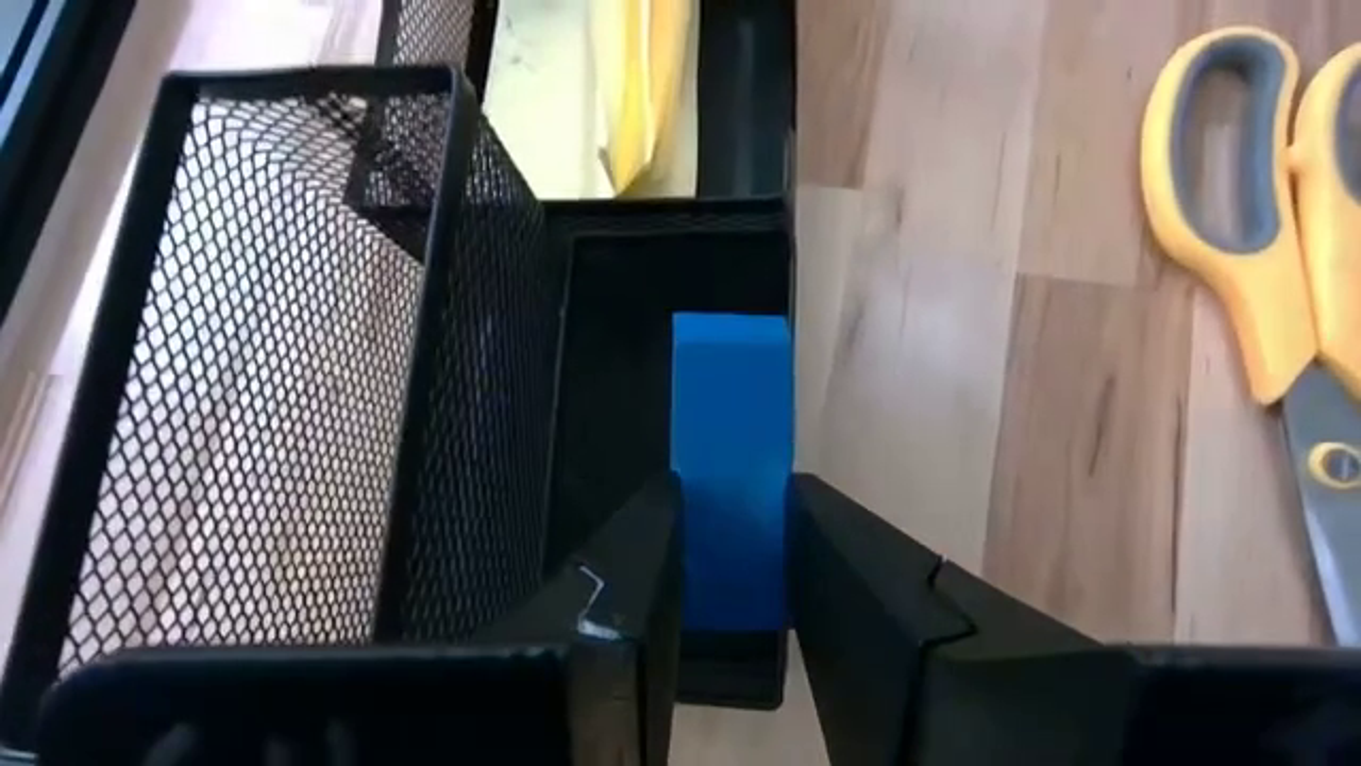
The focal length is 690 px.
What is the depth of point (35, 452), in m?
0.224
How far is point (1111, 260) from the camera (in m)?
0.184
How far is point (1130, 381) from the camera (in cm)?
17.6
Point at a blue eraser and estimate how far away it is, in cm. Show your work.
Location: (728, 428)
Edges: (731, 315), (731, 630)
Size in pixels = 630 − 315 = 315 px
Physical size ≈ 4.4 cm
Distance = focal length × physical size / size in pixels = 690 × 4.4 / 315 = 9.6 cm
